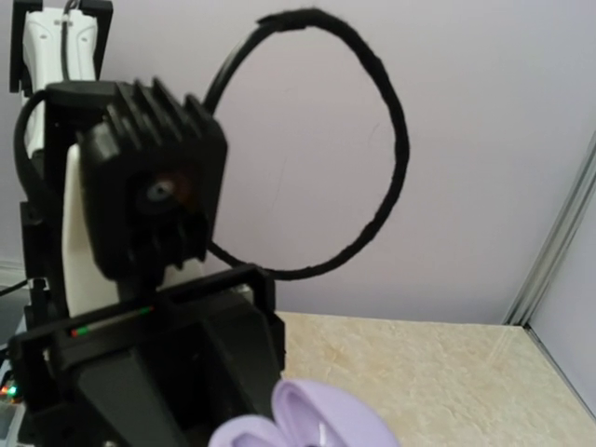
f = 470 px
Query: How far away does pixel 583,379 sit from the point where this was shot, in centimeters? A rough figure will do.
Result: 72 centimeters
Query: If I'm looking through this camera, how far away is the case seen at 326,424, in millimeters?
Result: 106 millimeters
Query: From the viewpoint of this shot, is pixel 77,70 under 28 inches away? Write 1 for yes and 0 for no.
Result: 1
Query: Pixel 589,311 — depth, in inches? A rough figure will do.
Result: 29 inches
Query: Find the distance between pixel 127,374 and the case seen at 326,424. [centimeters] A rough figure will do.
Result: 6 centimeters
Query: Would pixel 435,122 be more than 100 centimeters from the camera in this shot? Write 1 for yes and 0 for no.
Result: 0
